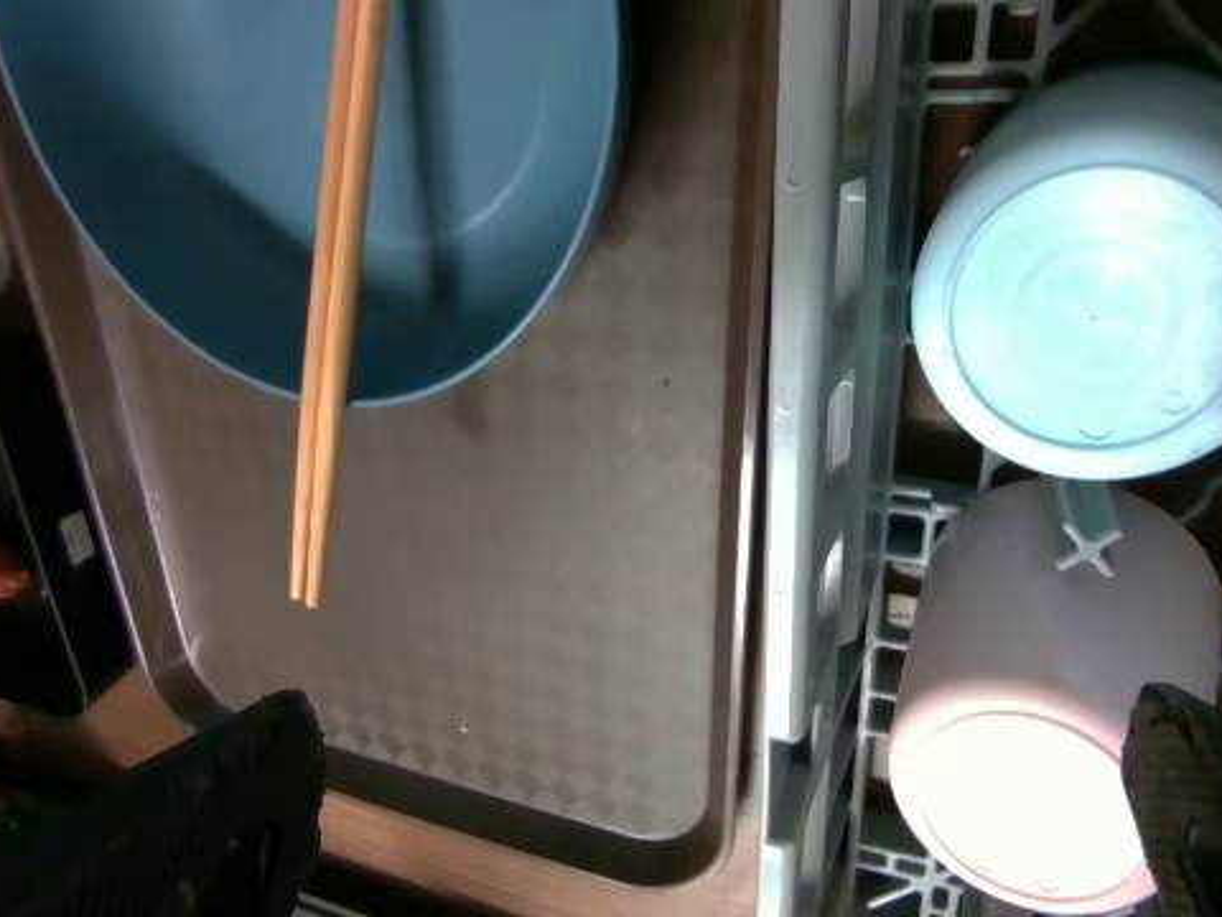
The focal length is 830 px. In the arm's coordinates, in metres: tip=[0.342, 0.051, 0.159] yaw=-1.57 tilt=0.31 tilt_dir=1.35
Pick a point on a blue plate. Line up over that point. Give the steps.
Blue plate: pixel (166, 87)
Where the gripper would land: (819, 507)
Error right in the image ≈ -0.237 m
Error up in the image ≈ 0.083 m
Image right, in the arm's axes = (cos(yaw), sin(yaw)) = (cos(-1.57), sin(-1.57)) = (0.001, -1.000)
Image up, in the arm's axes = (-sin(yaw), cos(yaw)) = (1.000, 0.001)
Move = error right * image right + error up * image up = -0.237 * (0.001, -1.000) + 0.083 * (1.000, 0.001) = (0.083, 0.237) m
New position = tip + move = (0.342, 0.051) + (0.083, 0.237) = (0.425, 0.288) m
Length of the move = sqrt(0.083^2 + 0.237^2) = 0.251 m
Lined up before the move (within 0.02 m)? 0.251 >= 0.02, so no
